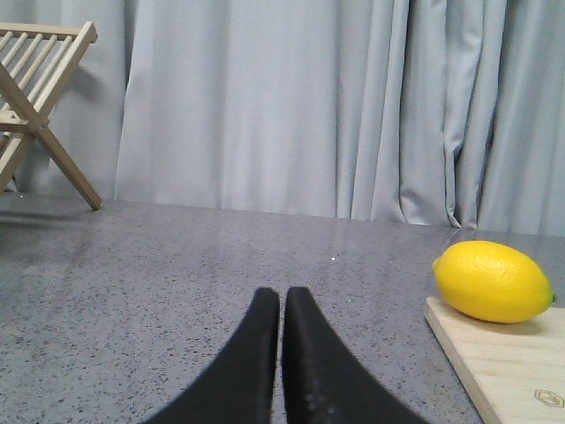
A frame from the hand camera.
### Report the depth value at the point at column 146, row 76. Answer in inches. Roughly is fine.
Close to 27 in.

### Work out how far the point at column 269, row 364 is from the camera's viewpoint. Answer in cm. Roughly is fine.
Looks like 8 cm.

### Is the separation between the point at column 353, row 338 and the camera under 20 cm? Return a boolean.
False

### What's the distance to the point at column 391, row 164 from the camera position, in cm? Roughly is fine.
Maybe 70 cm.

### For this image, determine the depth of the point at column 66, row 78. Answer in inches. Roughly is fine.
23 in, roughly.

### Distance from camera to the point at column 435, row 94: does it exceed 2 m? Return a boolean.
False

